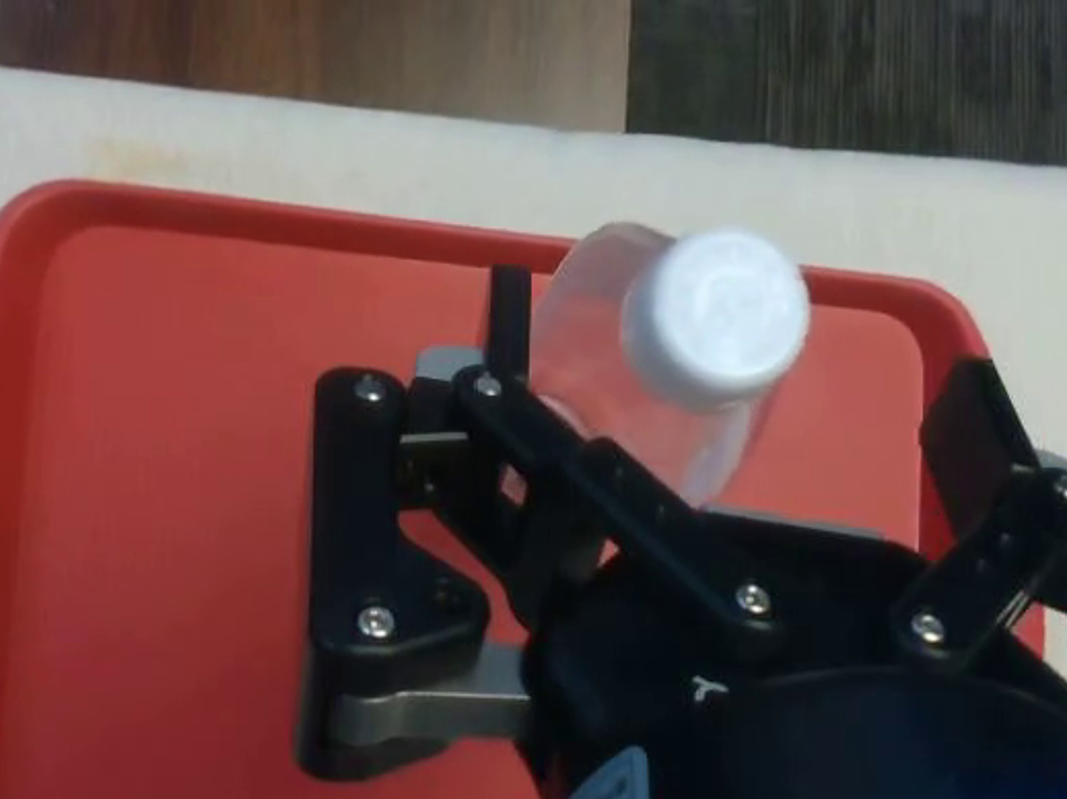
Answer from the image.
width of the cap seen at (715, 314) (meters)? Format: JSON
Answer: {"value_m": 0.036}
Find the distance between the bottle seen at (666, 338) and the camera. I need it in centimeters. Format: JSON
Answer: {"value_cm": 23.4}
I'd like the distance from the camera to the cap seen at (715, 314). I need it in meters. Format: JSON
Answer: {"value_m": 0.236}
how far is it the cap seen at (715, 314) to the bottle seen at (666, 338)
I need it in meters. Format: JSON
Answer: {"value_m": 0.011}
